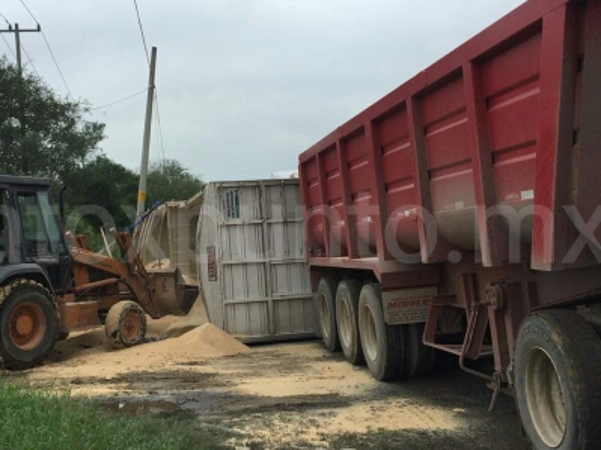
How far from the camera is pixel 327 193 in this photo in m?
9.89

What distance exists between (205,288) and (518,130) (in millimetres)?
7783

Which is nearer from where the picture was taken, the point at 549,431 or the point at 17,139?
the point at 549,431

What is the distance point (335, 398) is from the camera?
25.5 feet

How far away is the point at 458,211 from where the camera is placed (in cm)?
587

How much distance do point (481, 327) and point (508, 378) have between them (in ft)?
2.74

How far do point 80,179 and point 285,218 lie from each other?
22.1 m

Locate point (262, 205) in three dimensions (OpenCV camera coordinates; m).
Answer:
(-0.54, -0.28, 11.74)

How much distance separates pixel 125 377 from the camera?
9123 millimetres

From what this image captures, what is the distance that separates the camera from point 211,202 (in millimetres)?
11699

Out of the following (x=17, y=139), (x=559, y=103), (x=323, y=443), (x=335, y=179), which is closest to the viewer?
(x=559, y=103)

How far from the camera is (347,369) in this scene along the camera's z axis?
376 inches

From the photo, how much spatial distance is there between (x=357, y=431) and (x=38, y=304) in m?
5.24

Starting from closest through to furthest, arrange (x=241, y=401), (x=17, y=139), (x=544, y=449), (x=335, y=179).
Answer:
1. (x=544, y=449)
2. (x=241, y=401)
3. (x=335, y=179)
4. (x=17, y=139)

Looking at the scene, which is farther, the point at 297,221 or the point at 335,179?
the point at 297,221

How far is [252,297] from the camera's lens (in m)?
11.7

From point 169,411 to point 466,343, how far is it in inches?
101

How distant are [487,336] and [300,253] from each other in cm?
538

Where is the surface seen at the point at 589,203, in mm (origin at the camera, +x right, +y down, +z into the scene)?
(1460, -107, 4279)

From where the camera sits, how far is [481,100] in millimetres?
5346

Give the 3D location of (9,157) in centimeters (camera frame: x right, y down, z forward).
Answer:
(-1058, -247, 2910)

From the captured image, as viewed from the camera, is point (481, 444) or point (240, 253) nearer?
point (481, 444)

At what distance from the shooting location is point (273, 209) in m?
11.8
